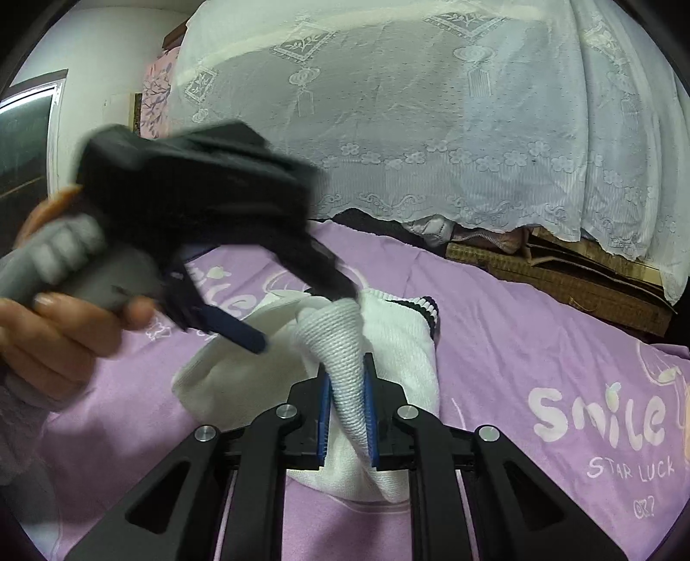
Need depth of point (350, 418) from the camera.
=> Approx. 4.1 inches.
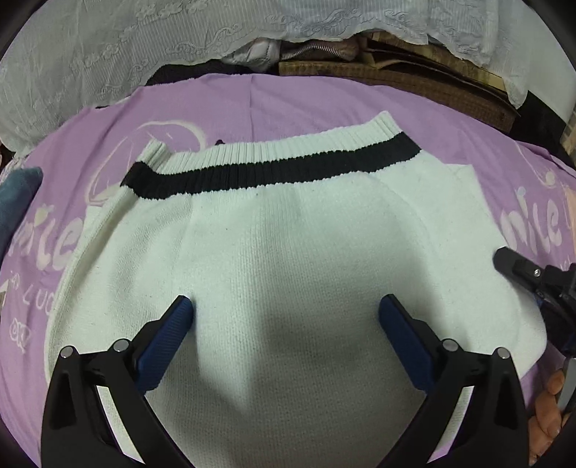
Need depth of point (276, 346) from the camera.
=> Approx. 3.7 inches.
